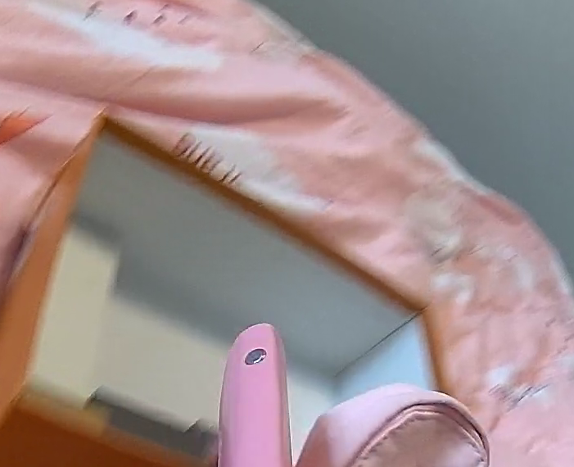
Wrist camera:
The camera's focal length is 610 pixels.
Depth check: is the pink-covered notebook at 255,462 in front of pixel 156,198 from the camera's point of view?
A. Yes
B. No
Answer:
A. Yes
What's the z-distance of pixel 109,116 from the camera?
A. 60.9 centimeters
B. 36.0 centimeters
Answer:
B. 36.0 centimeters
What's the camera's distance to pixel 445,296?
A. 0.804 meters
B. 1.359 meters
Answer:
A. 0.804 meters
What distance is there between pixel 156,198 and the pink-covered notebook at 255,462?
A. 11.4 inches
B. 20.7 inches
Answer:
A. 11.4 inches
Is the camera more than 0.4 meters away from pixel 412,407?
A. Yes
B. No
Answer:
B. No
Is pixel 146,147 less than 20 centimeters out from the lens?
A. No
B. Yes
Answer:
A. No
